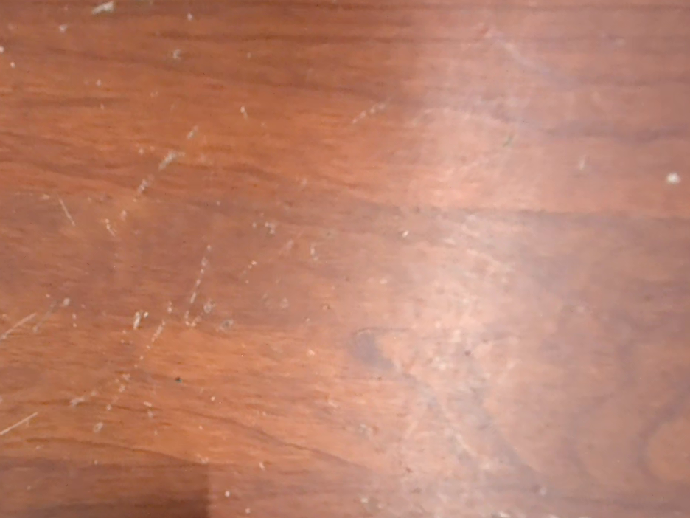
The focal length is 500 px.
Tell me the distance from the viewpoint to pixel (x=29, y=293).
About 4.0 inches from the camera.
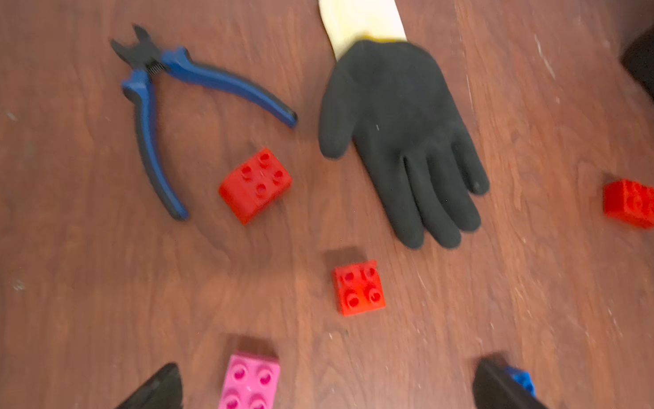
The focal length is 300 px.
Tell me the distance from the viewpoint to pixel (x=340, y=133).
About 8.0 inches from the camera.
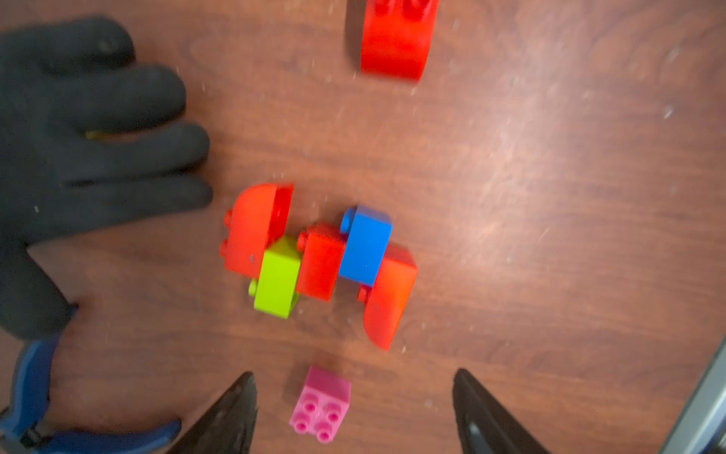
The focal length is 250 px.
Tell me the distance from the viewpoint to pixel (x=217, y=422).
About 2.7 inches from the camera.
